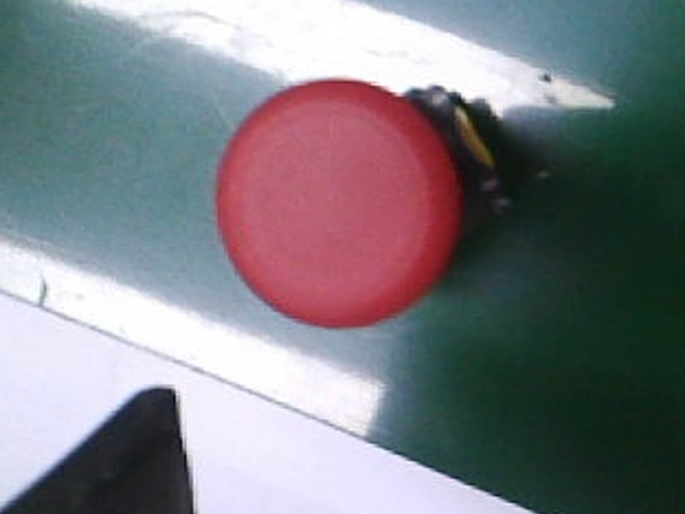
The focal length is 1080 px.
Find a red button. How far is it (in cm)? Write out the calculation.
Pixel: (339, 200)
Endpoints: (283, 93), (393, 313)
Span in the image = sqrt((393 - 283)**2 + (313 - 93)**2) = 246 px
True span ~ 3.6 cm
Distance from the camera = focal length * true span / span in the image = 1080 * 3.6 / 246 = 15.8 cm
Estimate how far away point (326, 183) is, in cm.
15.8
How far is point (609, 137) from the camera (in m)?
0.23
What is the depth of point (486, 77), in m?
0.23
